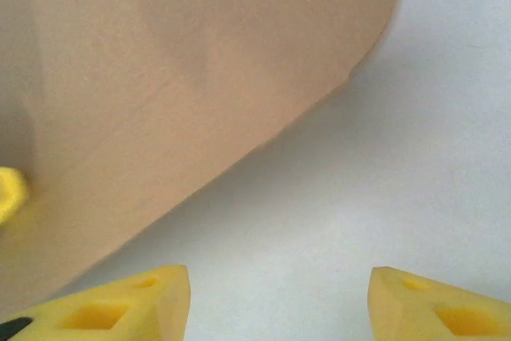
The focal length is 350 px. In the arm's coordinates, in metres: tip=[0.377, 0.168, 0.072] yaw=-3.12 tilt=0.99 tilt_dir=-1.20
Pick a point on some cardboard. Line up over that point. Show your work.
Cardboard: at (153, 62)
Going straight down, the gripper lands at: (346, 296)
Gap right in the picture ≈ -0.063 m
Gap up in the picture ≈ 0.097 m
Picture right, in the arm's axes = (cos(yaw), sin(yaw)) = (cos(-3.12), sin(-3.12)) = (-1.000, -0.022)
Picture up, in the arm's axes = (-sin(yaw), cos(yaw)) = (0.022, -1.000)
Move = gap right × picture right + gap up × picture up = -0.063 × (-1.000, -0.022) + 0.097 × (0.022, -1.000) = (0.065, -0.096) m
Target = tip + move = (0.377, 0.168) + (0.065, -0.096) = (0.442, 0.072) m
Length of the move = √(0.065² + (-0.096)²) = 0.116 m
Lined up already (within 0.02 m)? 0.116 ≥ 0.02, so no
